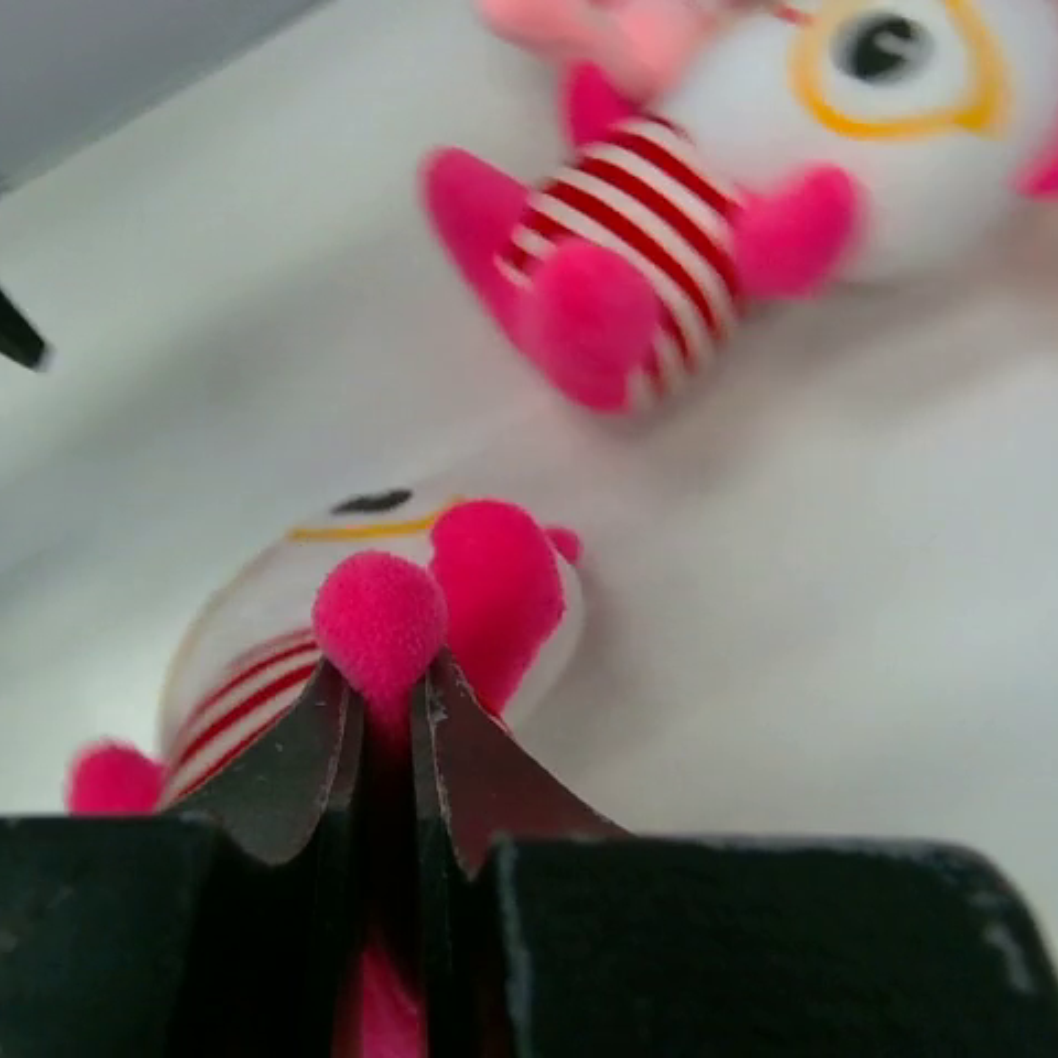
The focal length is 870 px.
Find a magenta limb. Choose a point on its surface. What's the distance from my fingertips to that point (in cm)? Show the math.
Where the fingertips would meet: pixel (394, 653), depth ≈ 14.9 cm
Magenta limb: pixel (380, 622), depth ≈ 11.8 cm
Ahead = object depth - fingertip depth = 11.8 - 14.9 = -3.1 cm
Right of the fingertips ≈ -0.1 cm
Down from the fingertips ≈ -0.8 cm
Straight-line distance = √(ahead² + right² + down²) = √((-3.1)² + (-0.1)² + (-0.8)²) = 3.2 cm
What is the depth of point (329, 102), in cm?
40.8
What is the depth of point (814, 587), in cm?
27.0
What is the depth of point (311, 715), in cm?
10.5
